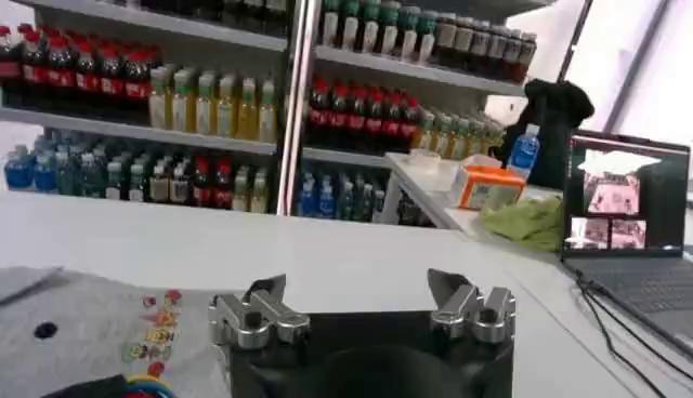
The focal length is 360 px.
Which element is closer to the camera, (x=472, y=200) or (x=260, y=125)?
(x=472, y=200)

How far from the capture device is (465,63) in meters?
1.389

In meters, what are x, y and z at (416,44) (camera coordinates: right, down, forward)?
(0.245, -0.600, 1.332)

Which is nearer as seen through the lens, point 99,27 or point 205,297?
point 205,297

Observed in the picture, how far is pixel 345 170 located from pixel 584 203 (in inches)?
40.41

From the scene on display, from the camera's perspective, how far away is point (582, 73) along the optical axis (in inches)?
81.52

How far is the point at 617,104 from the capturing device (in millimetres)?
2192

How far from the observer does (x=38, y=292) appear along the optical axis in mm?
358

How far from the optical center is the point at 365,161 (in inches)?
54.94

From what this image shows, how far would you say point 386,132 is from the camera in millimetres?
1390

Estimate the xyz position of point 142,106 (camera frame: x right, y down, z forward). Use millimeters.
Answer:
(-713, -339, 1216)

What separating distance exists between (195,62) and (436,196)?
1.160 metres

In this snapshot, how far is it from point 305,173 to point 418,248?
99.4 centimetres

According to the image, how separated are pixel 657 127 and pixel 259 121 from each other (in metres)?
2.225

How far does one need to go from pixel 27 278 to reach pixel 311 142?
104.5 centimetres

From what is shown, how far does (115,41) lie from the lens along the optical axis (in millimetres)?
1302

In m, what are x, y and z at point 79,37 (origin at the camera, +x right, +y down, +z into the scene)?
(-0.921, -0.571, 1.203)

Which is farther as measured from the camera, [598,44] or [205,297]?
[598,44]

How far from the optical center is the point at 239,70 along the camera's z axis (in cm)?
151.1

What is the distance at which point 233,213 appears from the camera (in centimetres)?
59.6

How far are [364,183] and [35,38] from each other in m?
1.190

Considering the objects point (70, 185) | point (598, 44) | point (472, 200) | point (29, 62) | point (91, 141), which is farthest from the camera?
point (598, 44)

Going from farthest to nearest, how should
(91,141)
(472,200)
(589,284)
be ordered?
(91,141), (472,200), (589,284)
